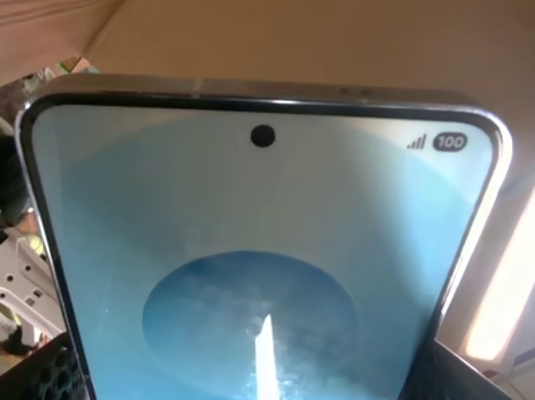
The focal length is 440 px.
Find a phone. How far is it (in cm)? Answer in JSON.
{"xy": [262, 211], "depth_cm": 6.9}
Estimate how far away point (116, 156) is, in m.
0.066
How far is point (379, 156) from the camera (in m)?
0.064
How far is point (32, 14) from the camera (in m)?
0.533
